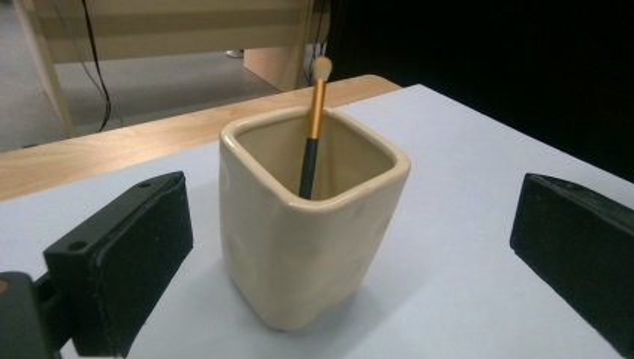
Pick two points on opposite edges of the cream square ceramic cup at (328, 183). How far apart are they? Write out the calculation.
Actual span ≈ 12.3 cm
Edge pixels: (223, 253), (390, 142)
Apparent span = √((390 - 223)² + (253 - 142)²) = 201 px
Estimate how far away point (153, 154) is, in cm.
34.3
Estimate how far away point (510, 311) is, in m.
0.240
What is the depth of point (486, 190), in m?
0.359
